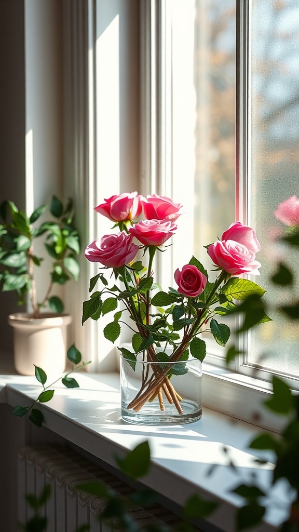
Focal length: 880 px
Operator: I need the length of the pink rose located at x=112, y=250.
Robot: approx. 0.08 m
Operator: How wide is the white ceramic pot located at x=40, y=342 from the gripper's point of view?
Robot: approx. 0.11 m
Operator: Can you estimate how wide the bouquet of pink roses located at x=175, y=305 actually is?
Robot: approx. 0.28 m
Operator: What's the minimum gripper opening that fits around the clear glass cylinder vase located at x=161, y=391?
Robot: approx. 0.13 m
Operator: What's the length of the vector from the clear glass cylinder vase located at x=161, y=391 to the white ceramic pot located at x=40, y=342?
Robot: approx. 0.41 m
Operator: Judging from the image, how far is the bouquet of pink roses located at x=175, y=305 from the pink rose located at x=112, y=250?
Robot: approx. 0.14 m
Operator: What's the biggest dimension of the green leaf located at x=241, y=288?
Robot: approx. 0.07 m
